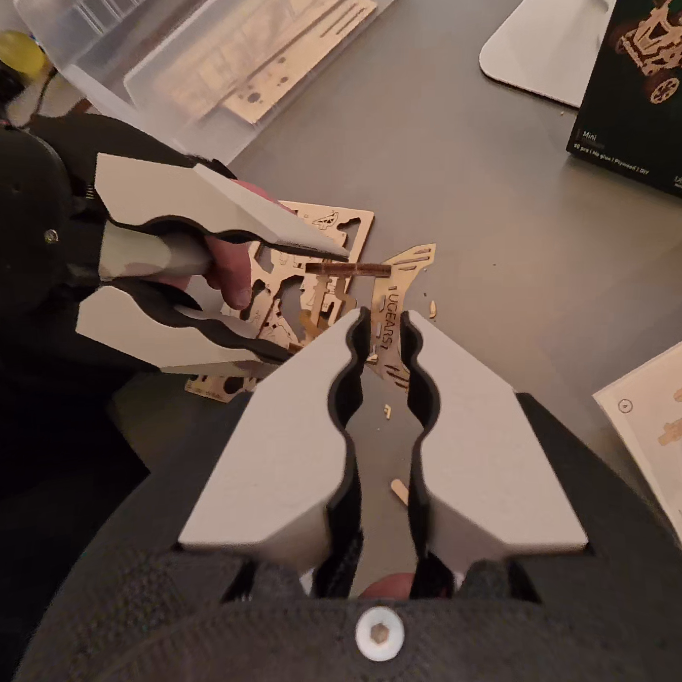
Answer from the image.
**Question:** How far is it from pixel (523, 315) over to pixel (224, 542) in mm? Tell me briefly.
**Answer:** I get 229 mm.

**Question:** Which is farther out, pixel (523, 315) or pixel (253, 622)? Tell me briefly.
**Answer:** Probably pixel (523, 315).

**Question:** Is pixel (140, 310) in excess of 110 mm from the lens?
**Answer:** Yes

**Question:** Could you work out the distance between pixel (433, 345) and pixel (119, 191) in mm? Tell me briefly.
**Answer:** roughly 138 mm

